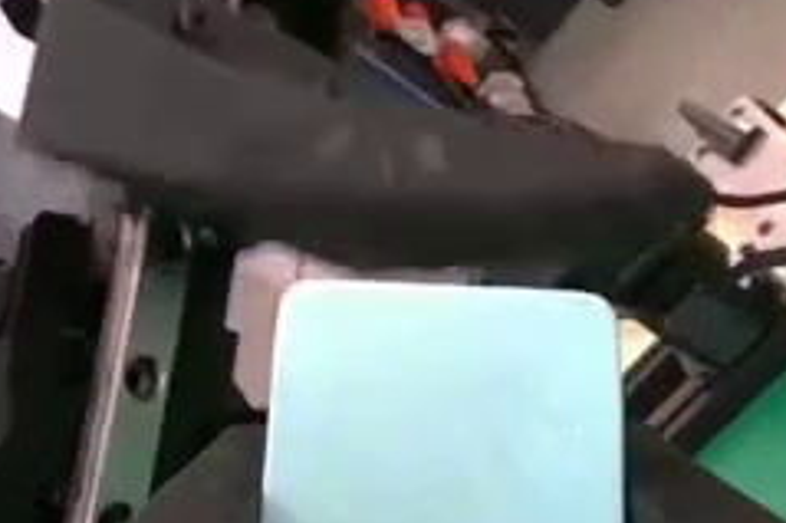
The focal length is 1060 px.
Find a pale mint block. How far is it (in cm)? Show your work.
Pixel: (445, 462)
Edges: (264, 451), (622, 471)
Size in pixels = sqrt((622 - 264)^2 + (471 - 451)^2) = 359 px
Actual size ≈ 3.0 cm
Depth = focal length * actual size / size in pixels = 1060 * 3.0 / 359 = 8.9 cm
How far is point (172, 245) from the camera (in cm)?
14.6
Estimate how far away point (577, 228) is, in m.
0.11
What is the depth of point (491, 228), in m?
0.11
